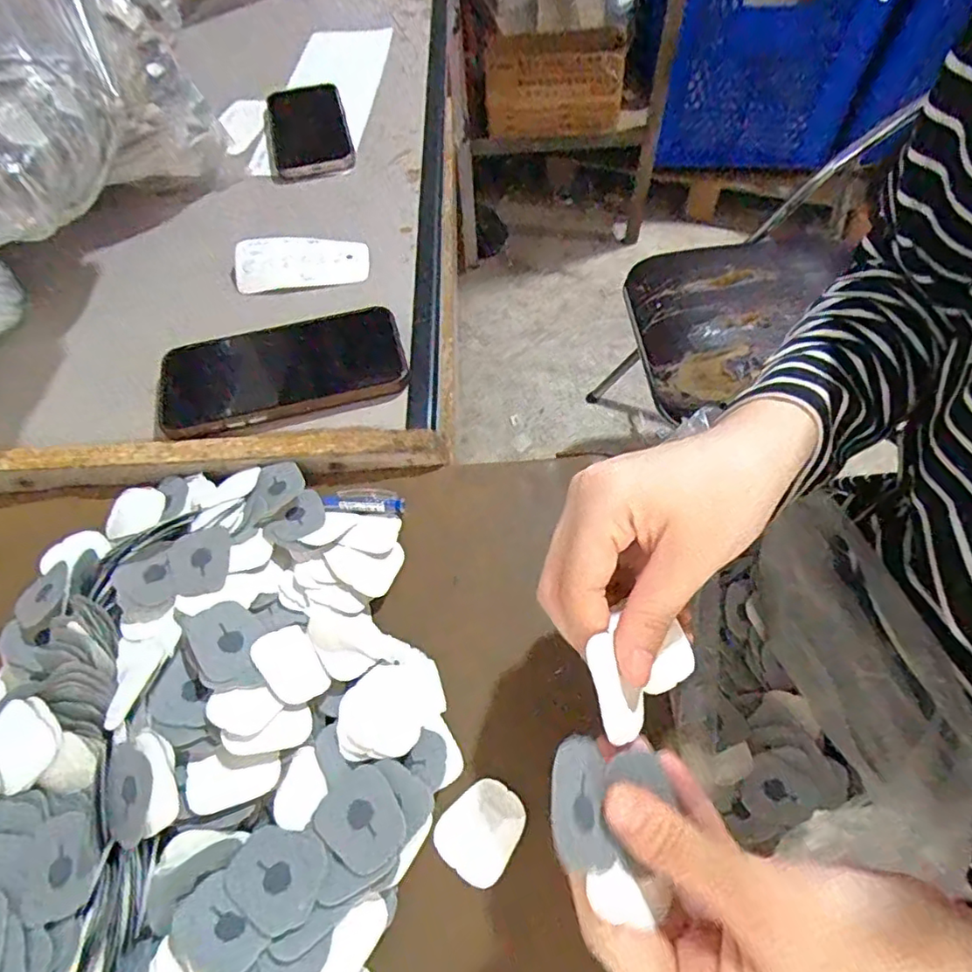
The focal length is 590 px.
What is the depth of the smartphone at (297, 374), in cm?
40.9
